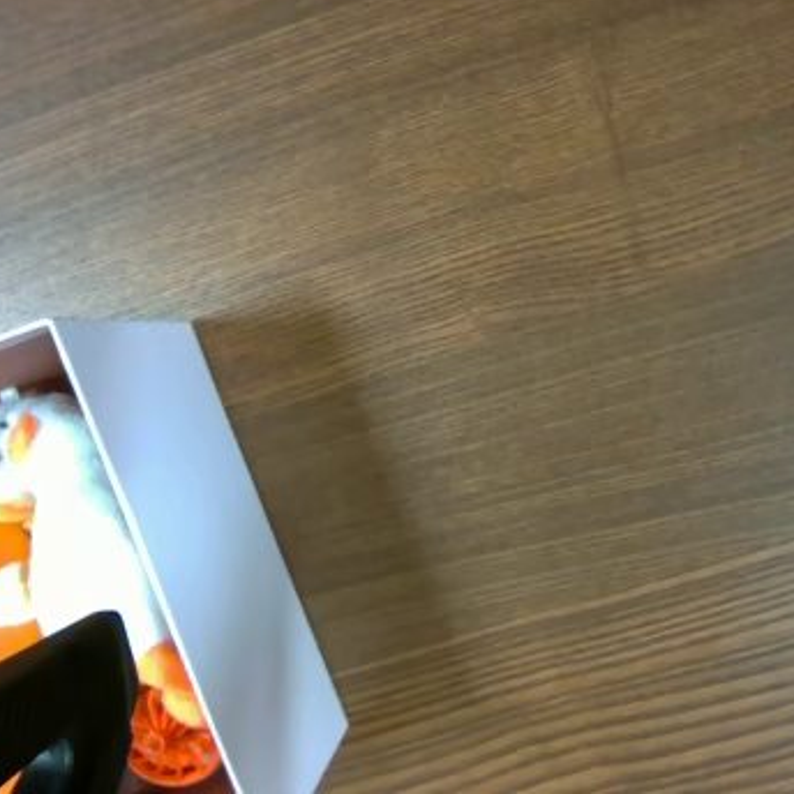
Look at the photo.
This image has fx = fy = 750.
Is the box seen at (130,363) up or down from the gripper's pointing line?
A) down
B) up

A

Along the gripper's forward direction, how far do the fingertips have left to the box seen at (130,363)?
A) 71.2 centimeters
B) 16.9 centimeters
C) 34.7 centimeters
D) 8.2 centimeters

B

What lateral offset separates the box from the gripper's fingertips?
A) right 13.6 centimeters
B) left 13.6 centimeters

B

